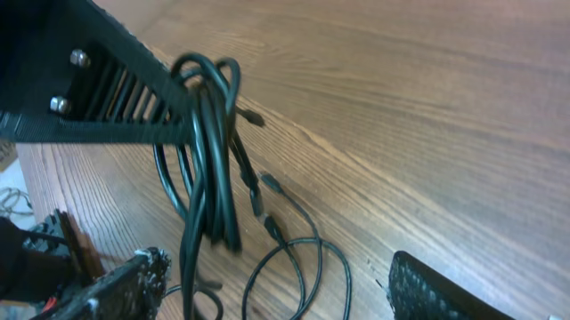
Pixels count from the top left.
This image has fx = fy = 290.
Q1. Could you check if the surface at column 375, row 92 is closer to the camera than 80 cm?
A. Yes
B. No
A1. A

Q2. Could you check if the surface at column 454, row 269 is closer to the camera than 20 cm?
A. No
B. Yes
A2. A

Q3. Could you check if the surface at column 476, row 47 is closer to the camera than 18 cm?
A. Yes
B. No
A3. B

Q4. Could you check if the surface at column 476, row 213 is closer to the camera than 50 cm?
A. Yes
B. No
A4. A

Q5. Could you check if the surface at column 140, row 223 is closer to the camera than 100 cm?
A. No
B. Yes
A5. B

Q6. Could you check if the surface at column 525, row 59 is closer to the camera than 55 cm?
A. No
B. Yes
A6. B

